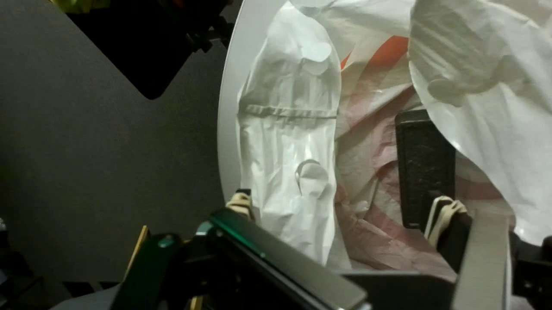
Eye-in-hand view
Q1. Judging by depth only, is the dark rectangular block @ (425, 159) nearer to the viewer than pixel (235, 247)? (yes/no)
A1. No.

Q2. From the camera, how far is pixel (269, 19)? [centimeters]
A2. Around 33 cm.

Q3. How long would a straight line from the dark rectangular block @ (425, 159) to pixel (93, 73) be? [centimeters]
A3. 205 cm or so.

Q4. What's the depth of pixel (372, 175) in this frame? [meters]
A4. Looks like 0.35 m.

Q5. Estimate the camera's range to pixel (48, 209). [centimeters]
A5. About 268 cm from the camera.

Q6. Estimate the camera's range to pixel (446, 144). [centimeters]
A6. Roughly 28 cm.

